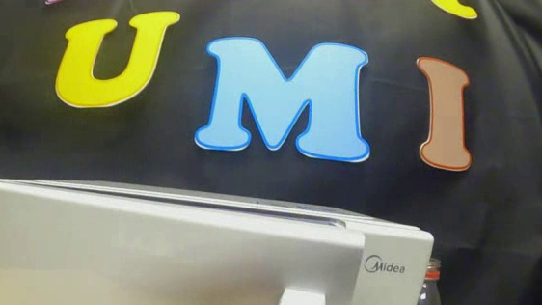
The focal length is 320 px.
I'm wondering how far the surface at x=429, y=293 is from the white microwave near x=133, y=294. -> ~9.0 inches
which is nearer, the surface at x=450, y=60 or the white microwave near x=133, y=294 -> the white microwave near x=133, y=294
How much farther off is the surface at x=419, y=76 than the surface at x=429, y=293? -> ~16.9 inches
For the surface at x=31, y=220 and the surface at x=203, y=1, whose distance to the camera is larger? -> the surface at x=203, y=1
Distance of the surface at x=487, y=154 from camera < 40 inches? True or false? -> true
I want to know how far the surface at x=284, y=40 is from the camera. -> ~25.9 inches
